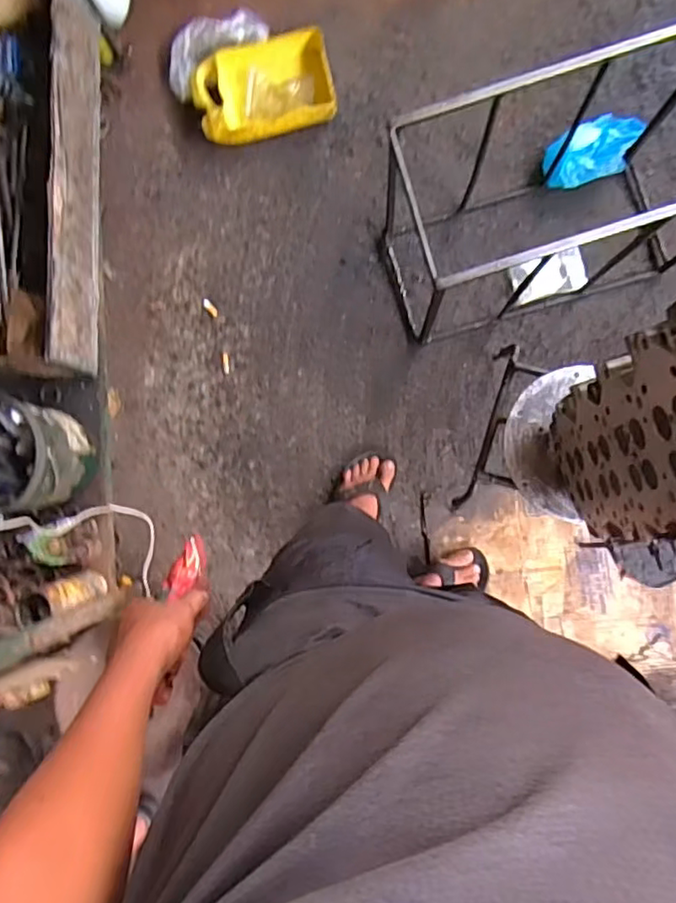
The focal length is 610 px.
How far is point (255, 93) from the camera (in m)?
1.266
